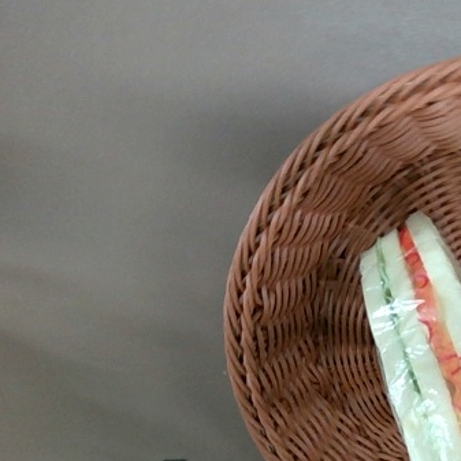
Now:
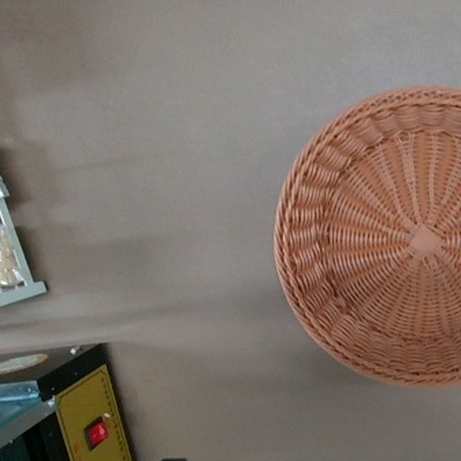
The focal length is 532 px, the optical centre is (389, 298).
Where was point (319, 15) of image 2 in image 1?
out of view
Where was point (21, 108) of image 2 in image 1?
out of view
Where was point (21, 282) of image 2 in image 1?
out of view
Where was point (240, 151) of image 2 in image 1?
[228, 42]
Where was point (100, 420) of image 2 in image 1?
out of view
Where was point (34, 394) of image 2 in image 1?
out of view
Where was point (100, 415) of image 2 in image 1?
out of view
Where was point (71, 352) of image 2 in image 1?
out of view
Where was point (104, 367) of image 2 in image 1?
out of view
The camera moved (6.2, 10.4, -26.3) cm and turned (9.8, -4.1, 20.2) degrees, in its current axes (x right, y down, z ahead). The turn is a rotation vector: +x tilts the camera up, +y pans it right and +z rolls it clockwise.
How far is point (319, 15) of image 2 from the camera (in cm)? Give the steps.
In image 1: out of view, so can't triangulate
Estimated depth ≈ 52.4 cm
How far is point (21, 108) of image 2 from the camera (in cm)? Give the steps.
In image 1: out of view, so can't triangulate
Estimated depth ≈ 55.5 cm
